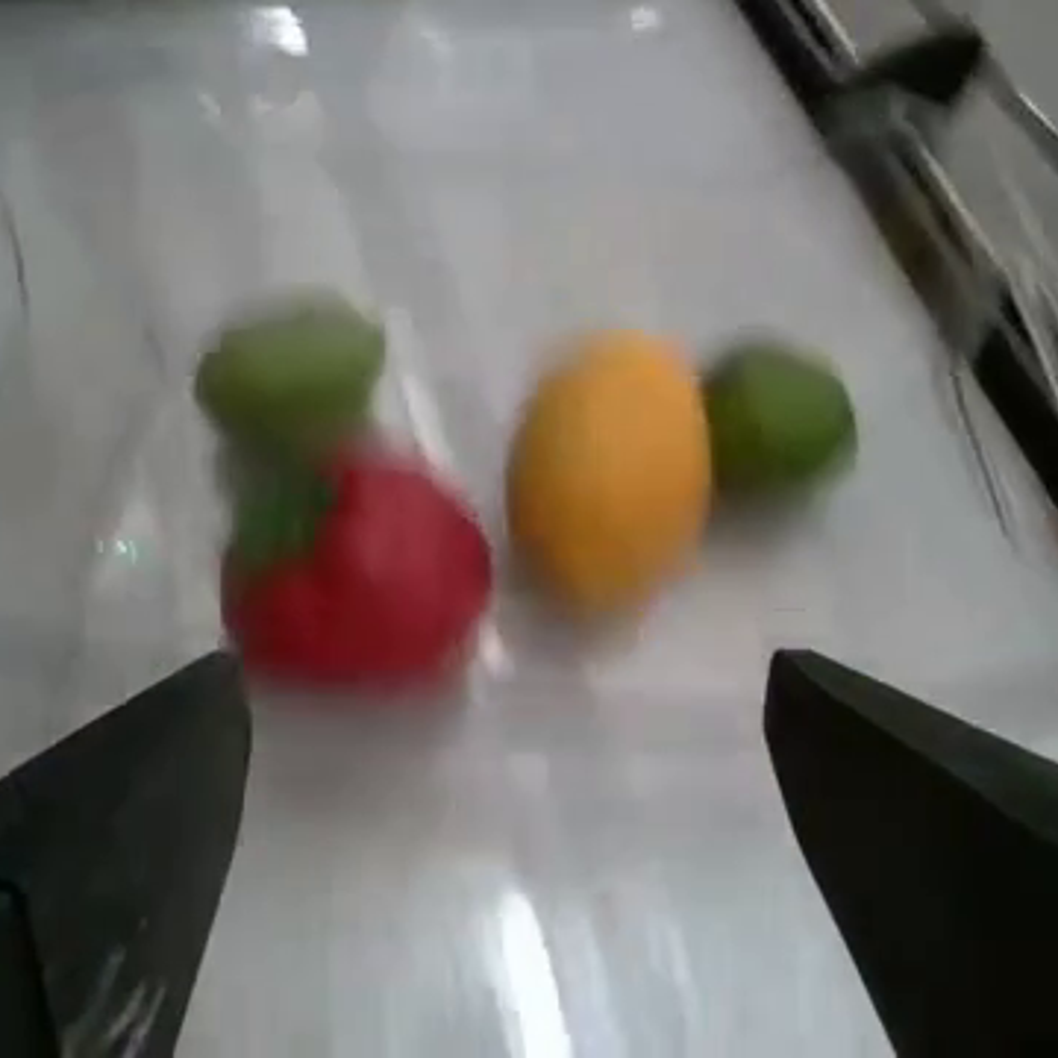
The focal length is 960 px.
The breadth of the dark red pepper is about 0.065 m.
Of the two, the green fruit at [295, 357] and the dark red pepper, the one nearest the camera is the dark red pepper.
